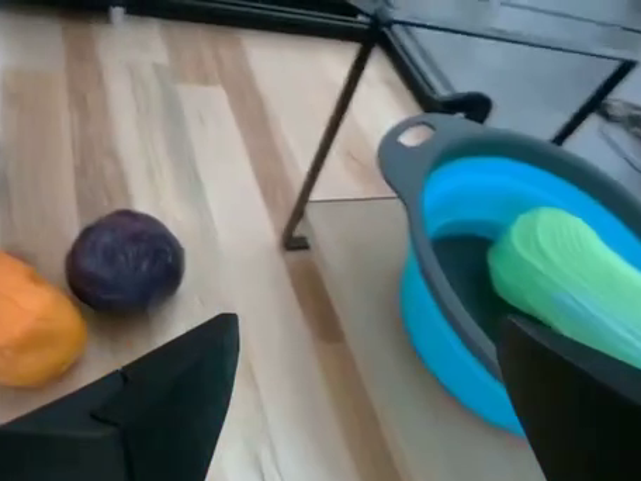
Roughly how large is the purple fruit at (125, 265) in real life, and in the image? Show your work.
Physical span: about 5.7 cm
Edge pixels: (125, 210), (125, 314)
Span in pixels = 314 - 210 = 104 px
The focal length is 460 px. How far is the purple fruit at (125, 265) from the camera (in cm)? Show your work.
Distance = focal length * physical span / span in pixels = 460 * 5.7 / 104 = 25.2 cm
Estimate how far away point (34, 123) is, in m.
0.34
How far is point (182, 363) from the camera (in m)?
0.08
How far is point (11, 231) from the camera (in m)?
0.28
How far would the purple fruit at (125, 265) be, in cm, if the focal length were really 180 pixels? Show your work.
Distance = focal length * physical span / span in pixels = 180 * 5.7 / 104 = 9.9 cm
